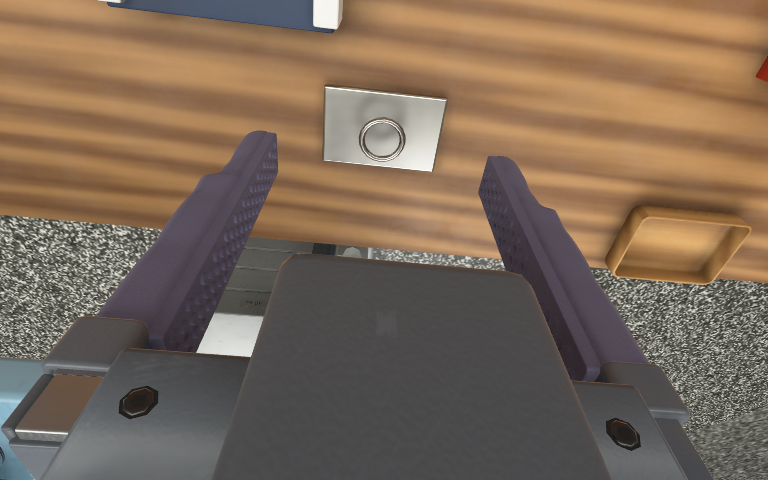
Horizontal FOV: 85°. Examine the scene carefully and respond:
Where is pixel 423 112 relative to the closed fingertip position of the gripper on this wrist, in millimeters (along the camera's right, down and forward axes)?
(40, -95, 246)

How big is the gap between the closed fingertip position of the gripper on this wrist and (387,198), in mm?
314

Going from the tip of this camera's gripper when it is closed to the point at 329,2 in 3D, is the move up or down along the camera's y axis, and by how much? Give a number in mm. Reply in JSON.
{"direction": "up", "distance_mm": 154}

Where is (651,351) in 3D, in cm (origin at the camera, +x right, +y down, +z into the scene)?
(125.2, 52.2, 196.6)

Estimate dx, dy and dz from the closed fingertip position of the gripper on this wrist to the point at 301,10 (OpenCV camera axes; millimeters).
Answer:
(-65, -153, 170)

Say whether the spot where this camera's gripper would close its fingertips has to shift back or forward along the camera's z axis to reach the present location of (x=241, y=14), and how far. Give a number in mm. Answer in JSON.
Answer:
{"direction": "forward", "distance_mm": 171}

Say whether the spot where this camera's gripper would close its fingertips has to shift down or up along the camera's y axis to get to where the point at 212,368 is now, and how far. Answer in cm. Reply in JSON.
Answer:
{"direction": "down", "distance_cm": 4.9}

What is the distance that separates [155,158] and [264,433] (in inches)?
19.32

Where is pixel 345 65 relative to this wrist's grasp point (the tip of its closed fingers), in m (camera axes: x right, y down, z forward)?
(-0.035, -0.133, 0.228)

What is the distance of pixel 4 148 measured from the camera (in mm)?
444

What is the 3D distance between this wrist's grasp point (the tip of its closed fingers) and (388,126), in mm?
268

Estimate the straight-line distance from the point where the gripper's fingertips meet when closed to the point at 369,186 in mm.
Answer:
306

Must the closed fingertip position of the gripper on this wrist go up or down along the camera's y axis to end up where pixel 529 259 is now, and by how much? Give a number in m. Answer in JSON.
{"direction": "down", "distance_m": 0.035}

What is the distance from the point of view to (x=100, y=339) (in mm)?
72

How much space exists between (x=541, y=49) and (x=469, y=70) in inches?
2.61

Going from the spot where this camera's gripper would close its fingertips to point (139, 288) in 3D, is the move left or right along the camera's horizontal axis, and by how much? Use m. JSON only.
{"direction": "left", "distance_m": 0.049}

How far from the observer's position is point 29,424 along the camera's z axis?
0.060m

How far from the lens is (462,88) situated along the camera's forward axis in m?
0.406

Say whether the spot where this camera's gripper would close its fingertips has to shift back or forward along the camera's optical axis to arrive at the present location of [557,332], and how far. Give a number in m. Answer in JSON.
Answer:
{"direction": "back", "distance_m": 0.070}
